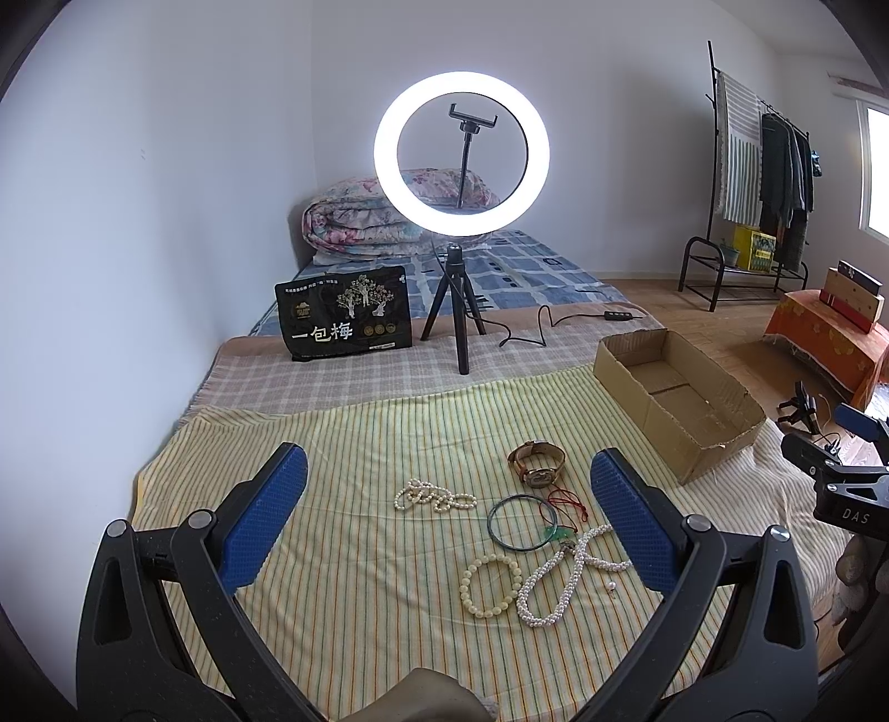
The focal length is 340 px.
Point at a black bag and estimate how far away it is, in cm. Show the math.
Location: (334, 314)
Edge pixels: (339, 274), (349, 354)
Apparent span = sqrt((349 - 339)^2 + (354 - 274)^2) = 81 px
Real span ≈ 14.2 cm
Distance from the camera = focal length * real span / apparent span = 340 * 14.2 / 81 = 59.6 cm
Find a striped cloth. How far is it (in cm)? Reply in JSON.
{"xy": [353, 600], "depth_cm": 23.5}
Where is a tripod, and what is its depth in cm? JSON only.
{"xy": [455, 279], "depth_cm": 54.4}
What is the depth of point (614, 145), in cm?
151.7
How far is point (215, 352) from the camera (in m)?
0.586
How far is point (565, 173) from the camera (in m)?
1.602
